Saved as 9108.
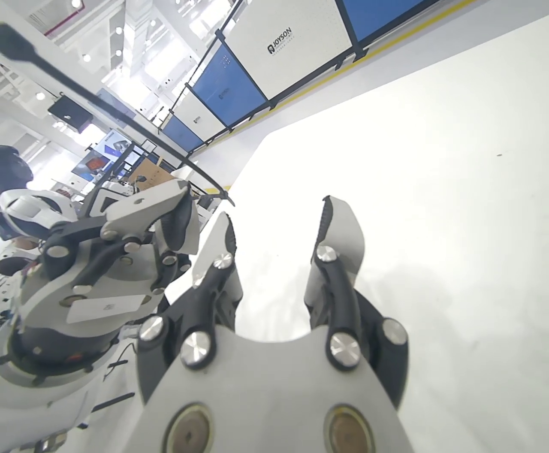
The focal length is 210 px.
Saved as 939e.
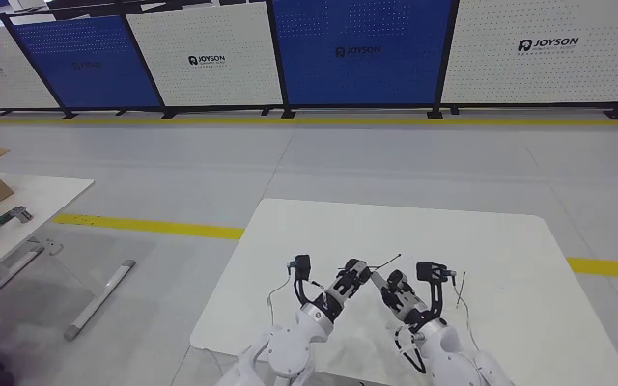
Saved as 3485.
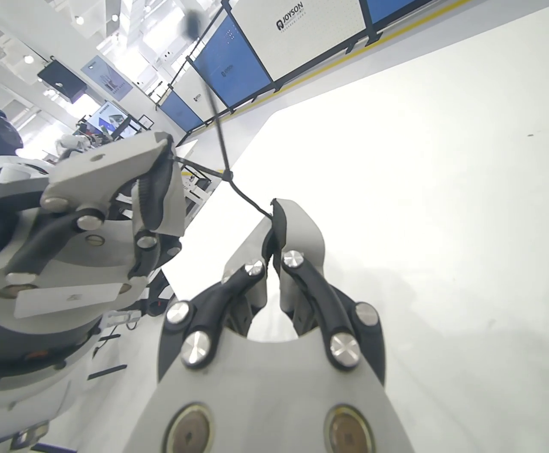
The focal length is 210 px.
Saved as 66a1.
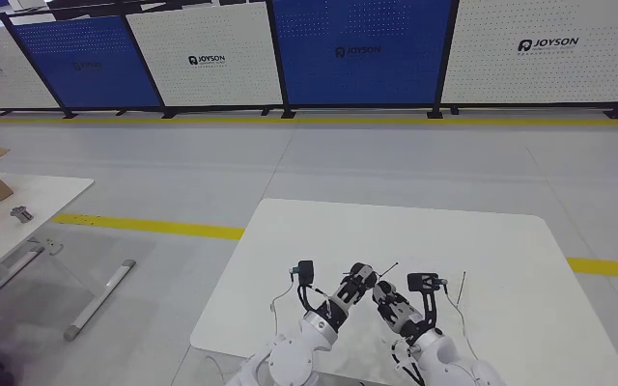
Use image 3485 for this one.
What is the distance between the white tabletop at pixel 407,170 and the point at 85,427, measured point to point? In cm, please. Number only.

253.7

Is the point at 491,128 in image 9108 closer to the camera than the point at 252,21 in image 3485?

Yes

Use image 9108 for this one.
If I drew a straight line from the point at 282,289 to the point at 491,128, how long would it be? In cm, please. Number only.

30.6

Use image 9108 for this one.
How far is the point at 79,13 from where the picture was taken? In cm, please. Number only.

344.0

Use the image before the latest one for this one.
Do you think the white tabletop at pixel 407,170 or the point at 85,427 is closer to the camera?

white tabletop at pixel 407,170

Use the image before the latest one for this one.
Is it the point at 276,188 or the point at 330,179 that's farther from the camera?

point at 276,188

